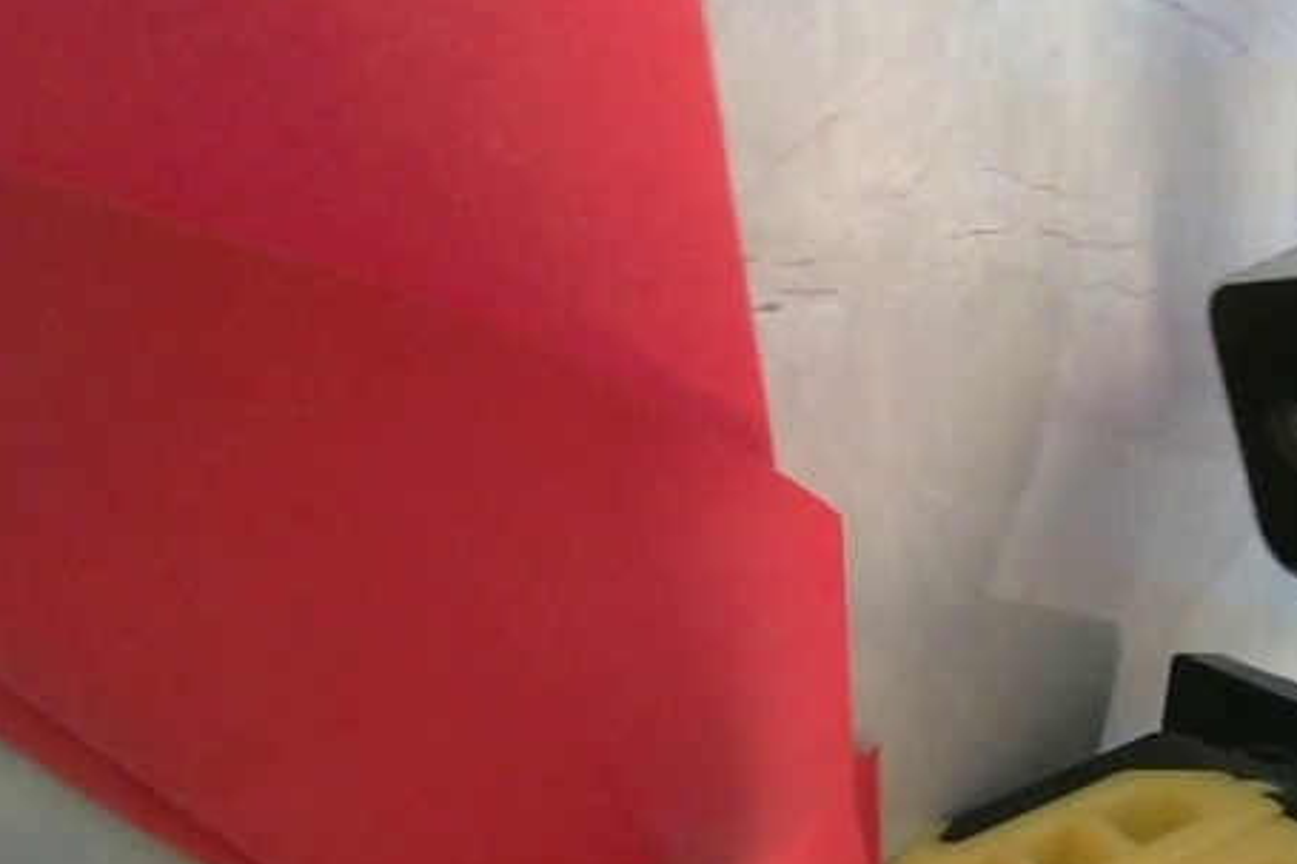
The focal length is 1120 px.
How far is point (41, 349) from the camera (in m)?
0.061
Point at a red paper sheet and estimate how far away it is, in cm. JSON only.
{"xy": [411, 620], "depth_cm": 8.1}
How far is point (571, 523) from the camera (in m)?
0.089
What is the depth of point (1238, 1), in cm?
15.7
